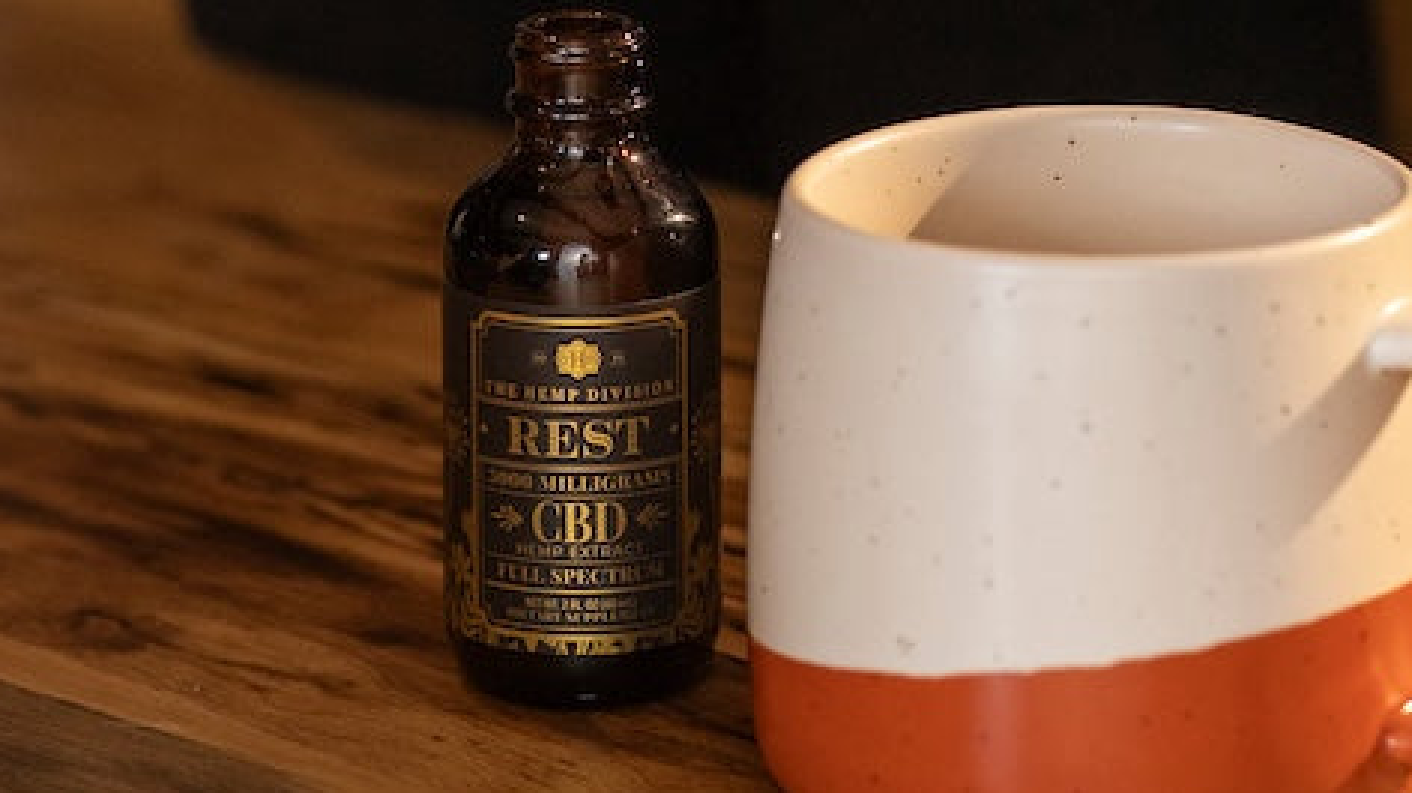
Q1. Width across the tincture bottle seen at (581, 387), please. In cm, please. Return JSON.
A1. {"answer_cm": 4}

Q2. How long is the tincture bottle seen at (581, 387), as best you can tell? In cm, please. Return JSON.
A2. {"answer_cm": 9}

